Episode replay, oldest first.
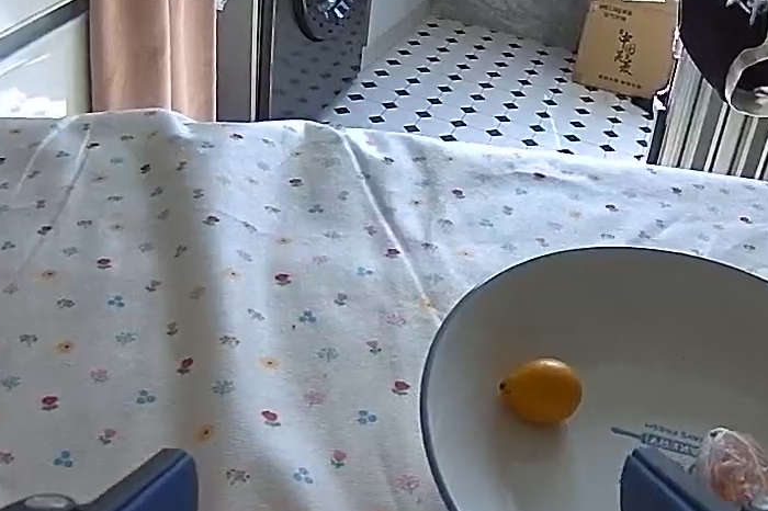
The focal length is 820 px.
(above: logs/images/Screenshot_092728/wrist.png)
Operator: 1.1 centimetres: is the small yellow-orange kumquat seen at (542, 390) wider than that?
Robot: Yes
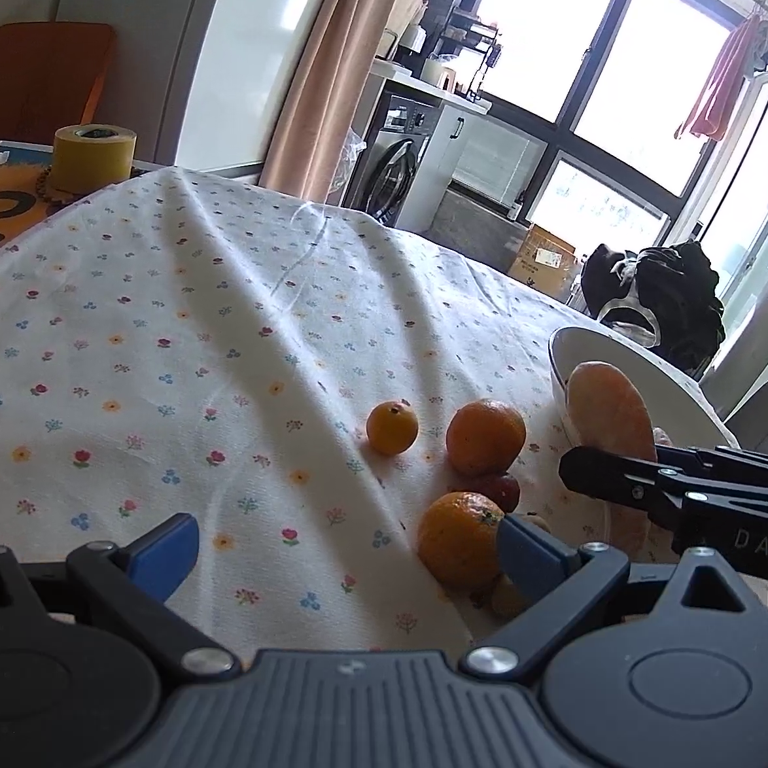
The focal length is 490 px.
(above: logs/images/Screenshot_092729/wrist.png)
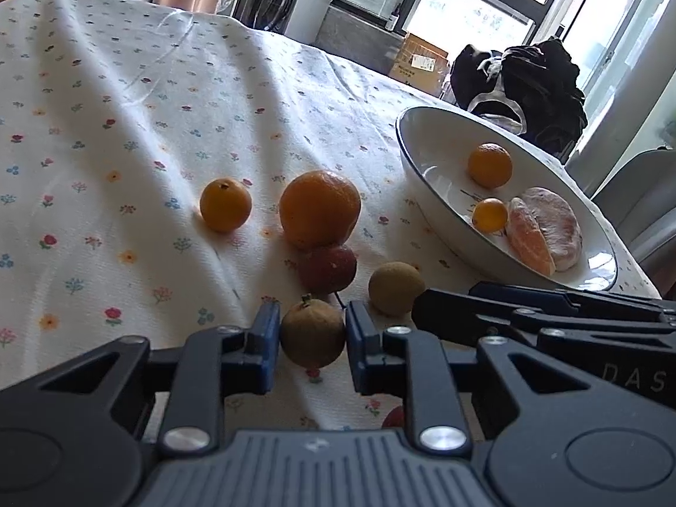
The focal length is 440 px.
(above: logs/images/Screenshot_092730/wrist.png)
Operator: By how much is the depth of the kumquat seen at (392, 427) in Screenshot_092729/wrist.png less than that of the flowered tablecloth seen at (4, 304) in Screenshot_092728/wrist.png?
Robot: 9 centimetres
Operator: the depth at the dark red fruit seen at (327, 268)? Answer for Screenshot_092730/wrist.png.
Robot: 19 centimetres
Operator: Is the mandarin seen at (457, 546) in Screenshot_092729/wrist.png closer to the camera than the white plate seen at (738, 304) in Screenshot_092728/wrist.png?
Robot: Yes
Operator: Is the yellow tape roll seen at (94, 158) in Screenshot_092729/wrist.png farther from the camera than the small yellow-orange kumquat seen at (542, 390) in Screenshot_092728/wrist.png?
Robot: Yes
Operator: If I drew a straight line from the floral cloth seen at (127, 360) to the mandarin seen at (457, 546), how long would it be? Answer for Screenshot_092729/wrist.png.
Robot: 17 centimetres
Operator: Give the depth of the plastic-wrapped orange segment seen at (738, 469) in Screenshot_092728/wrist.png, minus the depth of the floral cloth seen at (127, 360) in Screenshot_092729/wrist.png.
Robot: 4 centimetres
